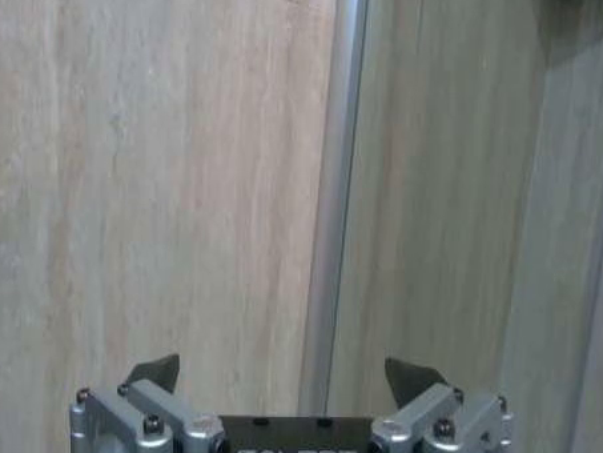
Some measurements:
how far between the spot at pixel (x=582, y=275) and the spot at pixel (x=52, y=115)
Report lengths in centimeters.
130.3 cm
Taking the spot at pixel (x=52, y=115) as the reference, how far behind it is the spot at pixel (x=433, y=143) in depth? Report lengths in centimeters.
19.8 cm
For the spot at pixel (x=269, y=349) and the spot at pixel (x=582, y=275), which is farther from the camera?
The spot at pixel (x=582, y=275)
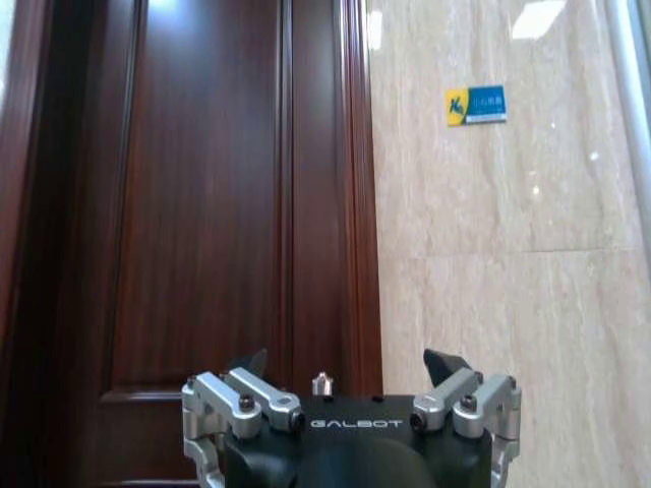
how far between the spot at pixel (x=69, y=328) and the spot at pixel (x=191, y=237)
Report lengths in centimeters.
26.1 cm
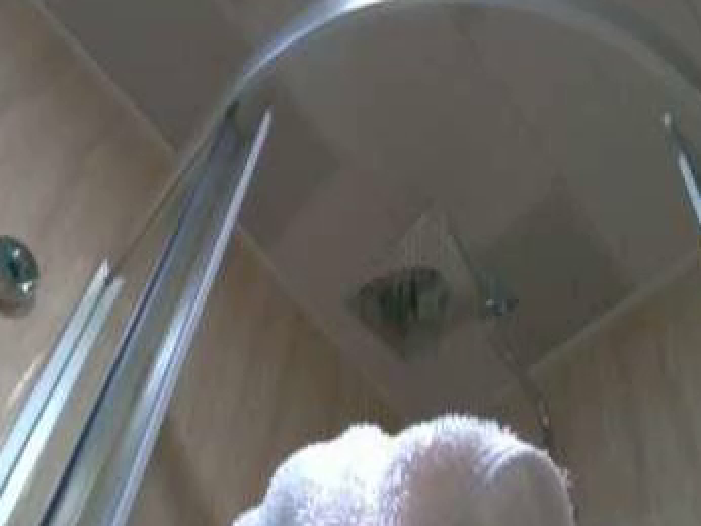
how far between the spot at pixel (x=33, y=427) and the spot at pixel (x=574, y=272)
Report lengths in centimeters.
107.4 cm
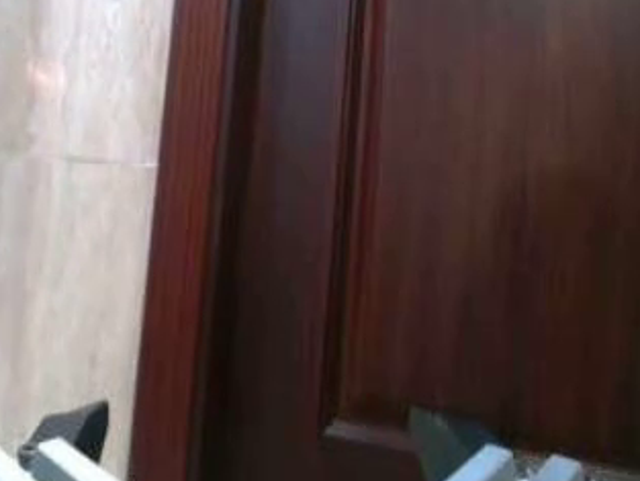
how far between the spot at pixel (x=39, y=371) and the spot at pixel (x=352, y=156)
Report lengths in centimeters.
41.8 cm
